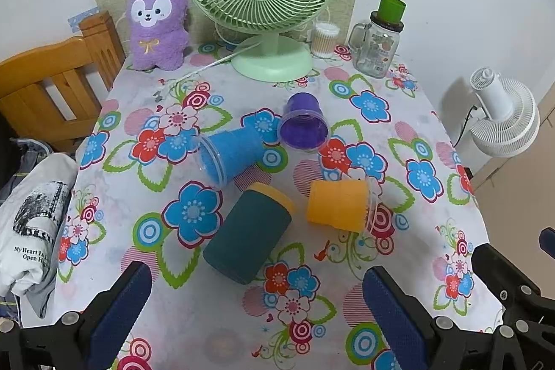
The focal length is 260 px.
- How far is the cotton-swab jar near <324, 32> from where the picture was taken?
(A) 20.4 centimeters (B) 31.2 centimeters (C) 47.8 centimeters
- (C) 47.8 centimeters
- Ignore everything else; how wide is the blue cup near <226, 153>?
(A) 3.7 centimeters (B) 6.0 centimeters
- (B) 6.0 centimeters
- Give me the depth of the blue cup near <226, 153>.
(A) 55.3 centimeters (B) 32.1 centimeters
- (B) 32.1 centimeters
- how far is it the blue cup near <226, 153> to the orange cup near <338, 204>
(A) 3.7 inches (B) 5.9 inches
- (B) 5.9 inches
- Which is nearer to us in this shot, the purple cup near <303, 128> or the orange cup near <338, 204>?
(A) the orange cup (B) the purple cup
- (A) the orange cup
